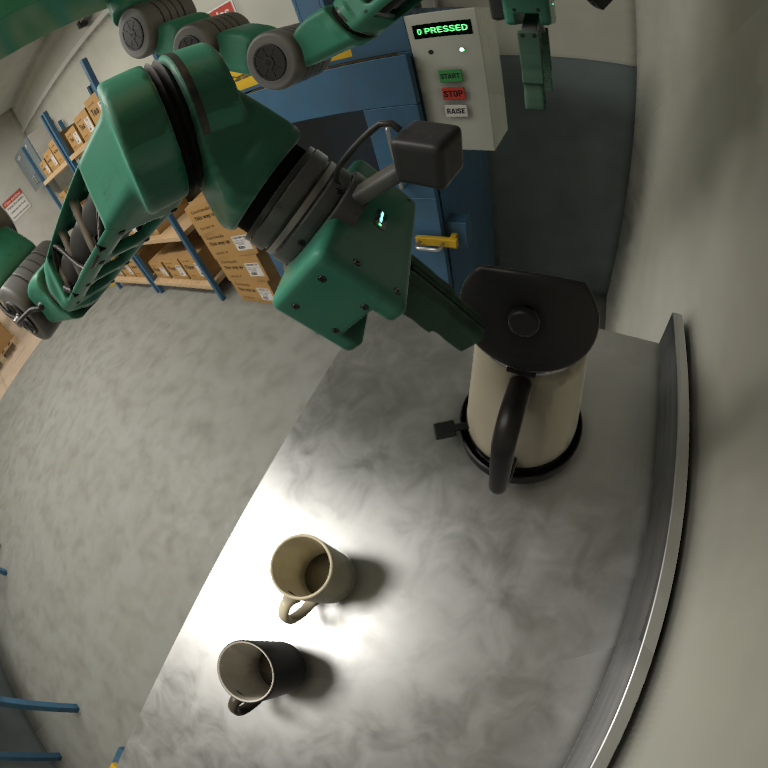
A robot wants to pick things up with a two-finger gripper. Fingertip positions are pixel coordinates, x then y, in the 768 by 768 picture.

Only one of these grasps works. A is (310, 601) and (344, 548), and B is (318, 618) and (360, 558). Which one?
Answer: A

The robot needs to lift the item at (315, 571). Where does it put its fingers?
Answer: [[319, 606], [340, 547]]

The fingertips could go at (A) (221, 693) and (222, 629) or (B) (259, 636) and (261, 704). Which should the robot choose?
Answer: B

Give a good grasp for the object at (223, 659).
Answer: [[251, 636], [267, 704]]

